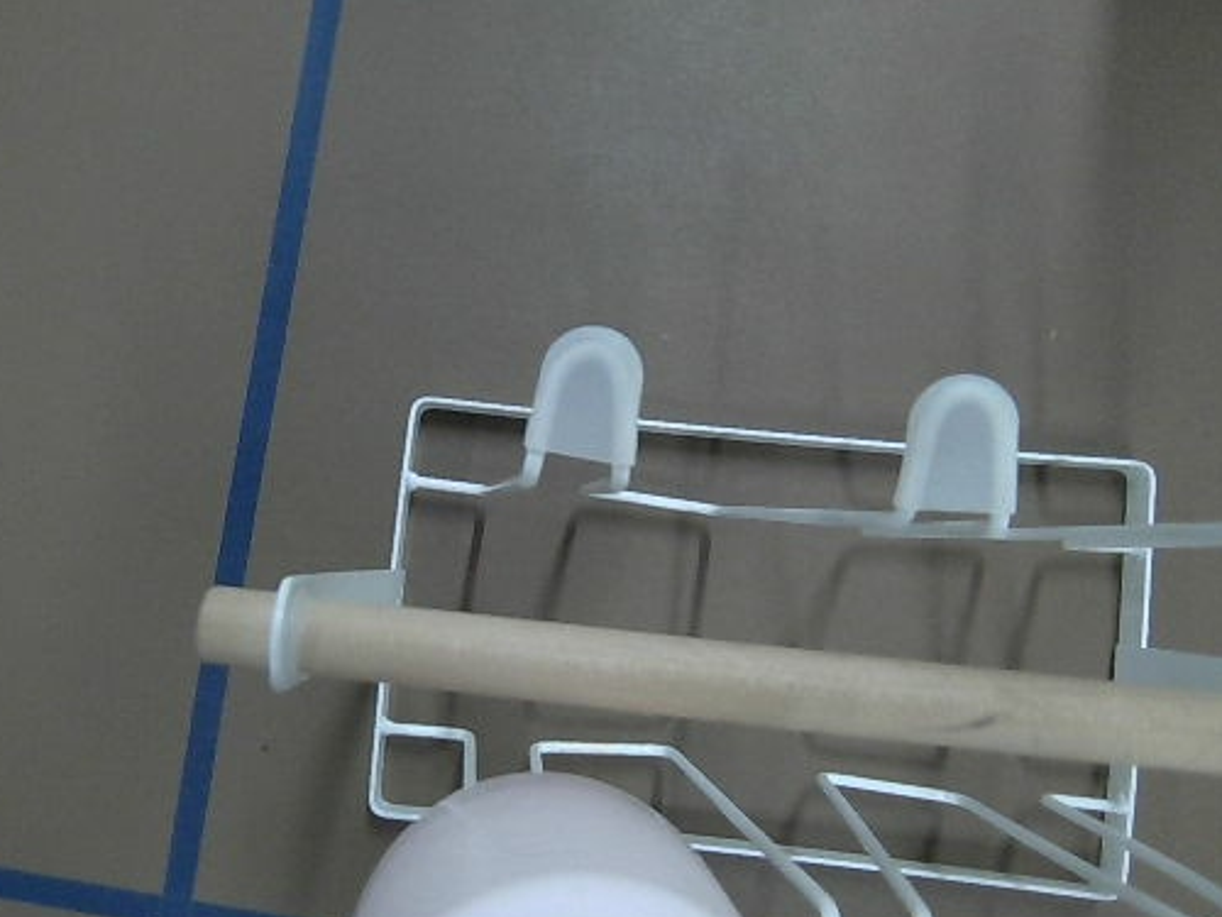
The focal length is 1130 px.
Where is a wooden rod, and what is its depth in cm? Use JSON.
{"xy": [744, 678], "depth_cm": 18.9}
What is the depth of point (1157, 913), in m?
0.347
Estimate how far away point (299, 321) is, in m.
0.373
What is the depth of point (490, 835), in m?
0.151
